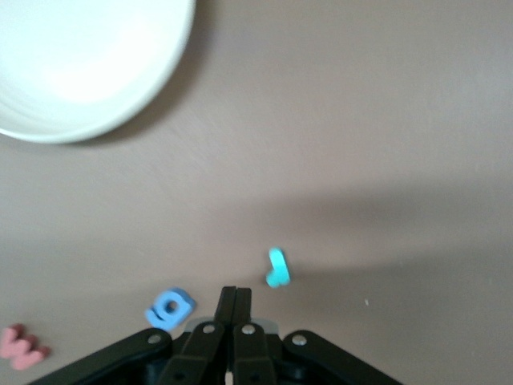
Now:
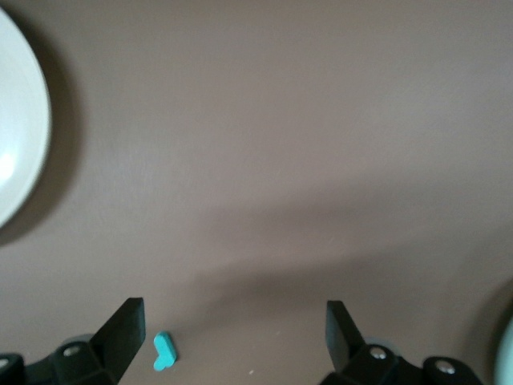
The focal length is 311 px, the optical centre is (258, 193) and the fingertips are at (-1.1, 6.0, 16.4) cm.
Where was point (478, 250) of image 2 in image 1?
out of view
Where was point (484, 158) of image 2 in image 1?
out of view
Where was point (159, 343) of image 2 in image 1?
[274, 256]
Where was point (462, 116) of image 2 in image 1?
out of view
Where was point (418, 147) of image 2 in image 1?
out of view
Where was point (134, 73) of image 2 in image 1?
out of view
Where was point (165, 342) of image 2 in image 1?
[280, 257]
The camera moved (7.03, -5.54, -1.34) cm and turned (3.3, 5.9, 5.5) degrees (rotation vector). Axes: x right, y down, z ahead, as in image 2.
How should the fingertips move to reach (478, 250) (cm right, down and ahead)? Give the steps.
Same point in image 1: out of view, so can't triangulate
Depth: about 25.2 cm
Right of the camera: about 18.1 cm
Down from the camera: about 4.7 cm
From the fingertips = (right, down, depth) - fingertips = (18.1, 4.7, 25.2) - (-1.1, 6.0, 16.4) = (19.2, -1.3, 8.8) cm
Between the fingers? no
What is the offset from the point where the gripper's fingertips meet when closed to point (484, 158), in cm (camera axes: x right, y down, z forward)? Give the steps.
Same point in image 1: out of view, so can't triangulate
Depth: about 25.2 cm
Right of the camera: about 18.5 cm
Down from the camera: about -2.9 cm
From the fingertips = (right, down, depth) - fingertips = (18.5, -2.9, 25.2) - (-1.1, 6.0, 16.4) = (19.6, -8.9, 8.8) cm
Between the fingers? no
